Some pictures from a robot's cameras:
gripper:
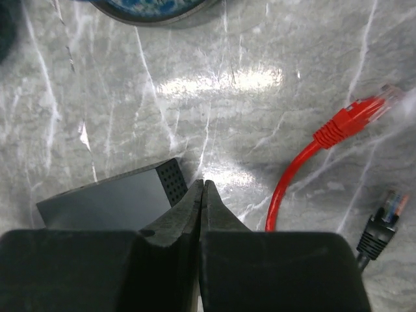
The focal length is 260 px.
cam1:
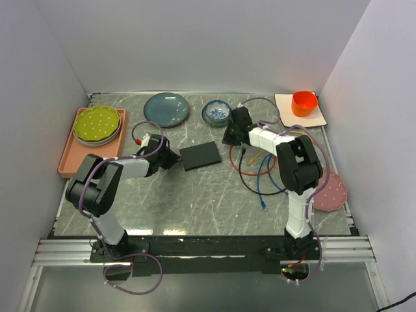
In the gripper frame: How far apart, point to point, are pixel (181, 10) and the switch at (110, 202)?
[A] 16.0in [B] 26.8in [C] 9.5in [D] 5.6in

D

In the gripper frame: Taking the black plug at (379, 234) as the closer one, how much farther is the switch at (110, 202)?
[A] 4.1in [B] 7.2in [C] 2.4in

C

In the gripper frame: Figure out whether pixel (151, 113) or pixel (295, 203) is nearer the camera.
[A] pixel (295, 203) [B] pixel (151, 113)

A

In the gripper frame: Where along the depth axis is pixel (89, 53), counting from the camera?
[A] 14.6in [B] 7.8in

B

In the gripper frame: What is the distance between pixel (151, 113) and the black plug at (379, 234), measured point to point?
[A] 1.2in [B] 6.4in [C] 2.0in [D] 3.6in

B

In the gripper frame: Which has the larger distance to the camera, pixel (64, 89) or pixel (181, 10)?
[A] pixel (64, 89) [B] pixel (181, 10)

A

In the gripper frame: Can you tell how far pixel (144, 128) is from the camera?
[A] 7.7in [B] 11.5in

A

